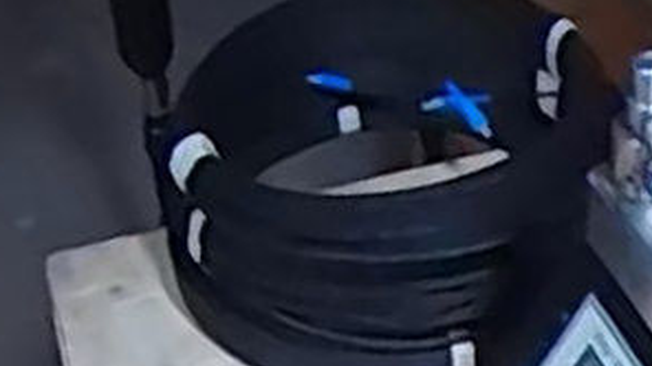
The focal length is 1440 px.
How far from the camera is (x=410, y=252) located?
2.732 feet

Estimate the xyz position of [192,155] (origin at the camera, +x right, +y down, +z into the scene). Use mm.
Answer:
(-85, -18, 920)

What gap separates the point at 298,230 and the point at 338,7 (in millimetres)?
254

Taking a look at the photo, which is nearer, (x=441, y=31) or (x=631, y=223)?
(x=631, y=223)

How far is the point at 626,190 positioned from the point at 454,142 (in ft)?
1.595

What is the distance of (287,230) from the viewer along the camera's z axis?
33.65 inches

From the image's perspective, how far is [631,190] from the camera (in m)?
0.654

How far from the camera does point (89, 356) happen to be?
96.6cm

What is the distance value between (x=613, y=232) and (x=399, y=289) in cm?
20.6

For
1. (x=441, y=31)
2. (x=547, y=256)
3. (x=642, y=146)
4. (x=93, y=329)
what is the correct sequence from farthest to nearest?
(x=441, y=31) > (x=93, y=329) > (x=547, y=256) > (x=642, y=146)

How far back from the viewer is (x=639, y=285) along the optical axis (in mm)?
686

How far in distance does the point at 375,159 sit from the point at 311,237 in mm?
307

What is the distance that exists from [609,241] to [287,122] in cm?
45.6

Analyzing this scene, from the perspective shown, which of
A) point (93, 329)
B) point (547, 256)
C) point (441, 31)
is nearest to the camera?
point (547, 256)

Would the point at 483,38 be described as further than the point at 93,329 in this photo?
Yes

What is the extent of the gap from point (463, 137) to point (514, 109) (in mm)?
67

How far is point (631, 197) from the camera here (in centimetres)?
65.6

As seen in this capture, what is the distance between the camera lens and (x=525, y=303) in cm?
85.1

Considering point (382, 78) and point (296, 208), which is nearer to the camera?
point (296, 208)

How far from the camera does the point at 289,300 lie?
0.878m

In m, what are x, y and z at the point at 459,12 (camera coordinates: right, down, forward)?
(0.103, -0.132, 1.103)

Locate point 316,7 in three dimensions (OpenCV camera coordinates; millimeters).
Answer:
(-7, -127, 1039)

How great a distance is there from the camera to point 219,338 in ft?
3.108
